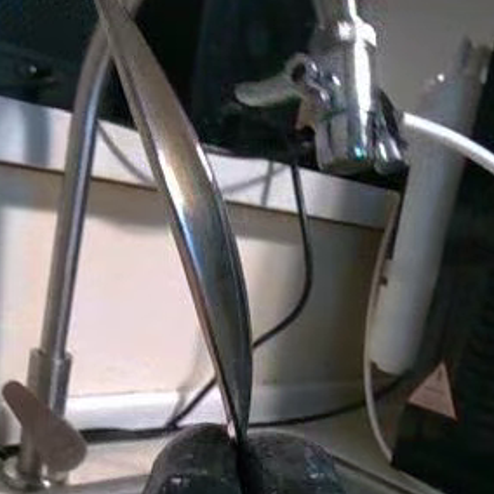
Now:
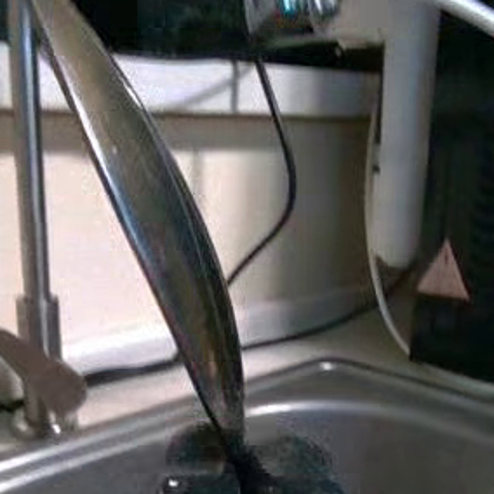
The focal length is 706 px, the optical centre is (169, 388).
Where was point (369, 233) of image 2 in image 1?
[368, 338]
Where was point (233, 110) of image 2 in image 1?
[263, 203]
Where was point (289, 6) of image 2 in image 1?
[360, 153]
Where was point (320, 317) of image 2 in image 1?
[311, 408]
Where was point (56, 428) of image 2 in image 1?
[46, 483]
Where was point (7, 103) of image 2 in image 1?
[59, 166]
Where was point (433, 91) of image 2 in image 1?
[450, 221]
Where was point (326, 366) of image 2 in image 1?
hidden
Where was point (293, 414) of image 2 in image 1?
out of view
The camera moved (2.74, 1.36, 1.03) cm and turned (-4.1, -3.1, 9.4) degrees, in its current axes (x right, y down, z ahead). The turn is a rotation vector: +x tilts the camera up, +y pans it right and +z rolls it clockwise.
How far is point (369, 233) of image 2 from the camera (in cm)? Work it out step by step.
In image 1: (368, 338)
Lens distortion: small
Corrected for the turn = (368, 338) rotated by (4.1, 3.1, -9.4) degrees = (396, 250)
Disparity in x = 396 - 369 = 27 px
Pixels from centre = 396 - 169 = 227 px
Depth = (focal length * move right - pixels from centre * move ahead) / disparity = (706 * 2.74 - 227 * 1.03) / 27 = (1934.44 - 233.81) / 27 = 1700.63 / 27 = 63.0 cm
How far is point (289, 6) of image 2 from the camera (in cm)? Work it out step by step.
In image 1: (360, 153)
Lens distortion: small
Corrected for the turn = (360, 153) rotated by (4.1, 3.1, -9.4) degrees = (360, 59)
Disparity in x = 360 - 289 = 71 px
Pixels from centre = 360 - 169 = 191 px
Depth = (focal length * move right - pixels from centre * move ahead) / disparity = (706 * 2.74 - 191 * 1.03) / 71 = (1934.44 - 196.73) / 71 = 1737.71 / 71 = 24.5 cm
